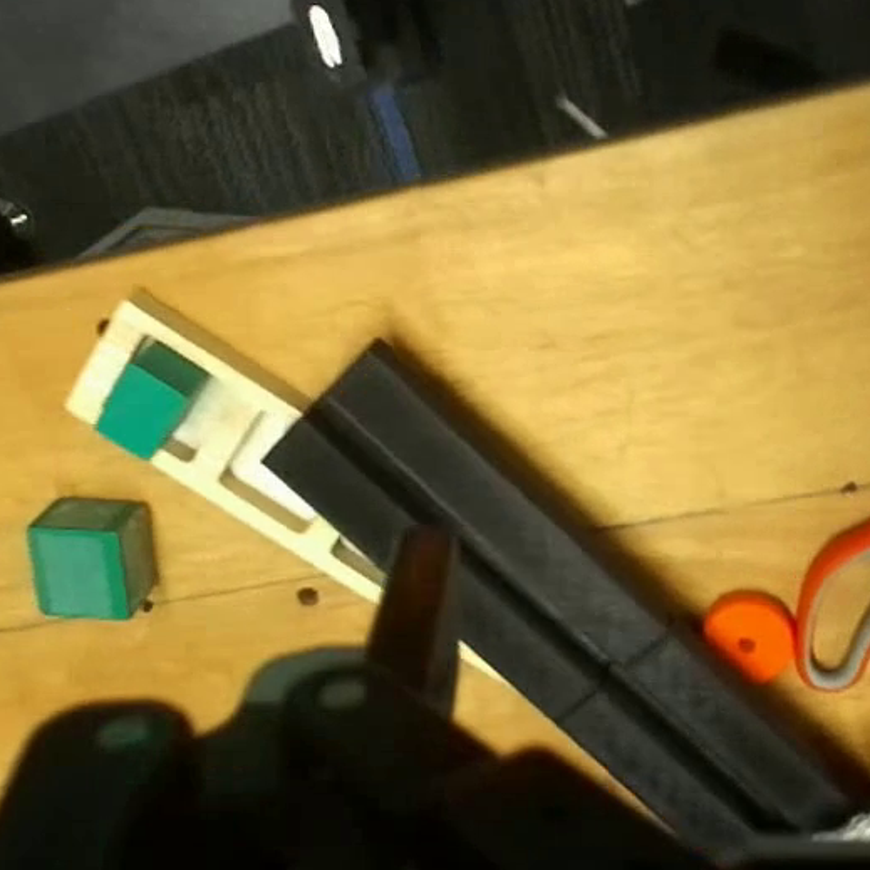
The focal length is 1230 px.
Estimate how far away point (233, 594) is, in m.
0.52
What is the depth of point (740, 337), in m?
0.45
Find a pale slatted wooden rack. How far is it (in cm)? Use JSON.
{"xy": [220, 473], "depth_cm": 49.5}
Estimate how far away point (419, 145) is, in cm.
136.8
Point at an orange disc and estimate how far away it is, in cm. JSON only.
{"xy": [753, 636], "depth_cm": 49.5}
